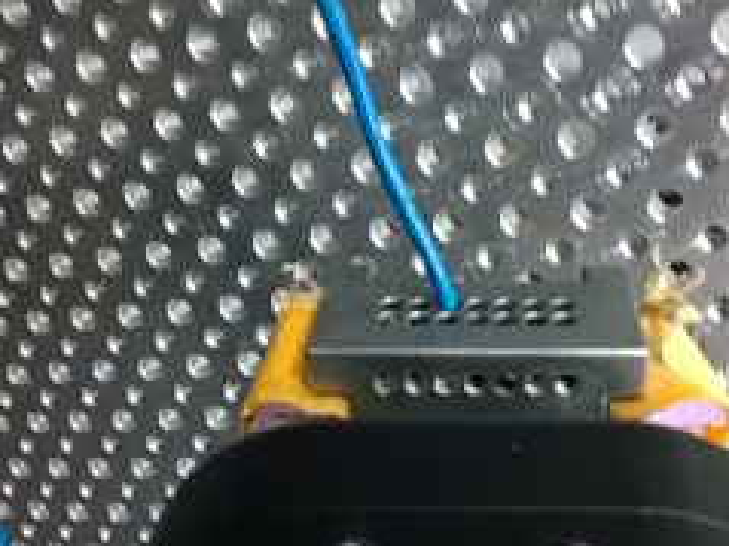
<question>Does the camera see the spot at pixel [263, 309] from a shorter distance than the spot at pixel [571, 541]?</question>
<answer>No</answer>
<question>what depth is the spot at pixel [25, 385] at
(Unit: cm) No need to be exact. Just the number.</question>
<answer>35</answer>
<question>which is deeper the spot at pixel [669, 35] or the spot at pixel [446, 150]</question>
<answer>spot at pixel [446, 150]</answer>
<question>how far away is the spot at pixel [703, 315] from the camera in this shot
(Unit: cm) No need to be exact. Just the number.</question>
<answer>23</answer>
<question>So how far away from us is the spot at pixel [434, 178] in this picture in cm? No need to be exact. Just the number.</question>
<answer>25</answer>
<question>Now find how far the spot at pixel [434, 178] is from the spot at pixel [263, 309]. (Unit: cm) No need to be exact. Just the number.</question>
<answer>8</answer>
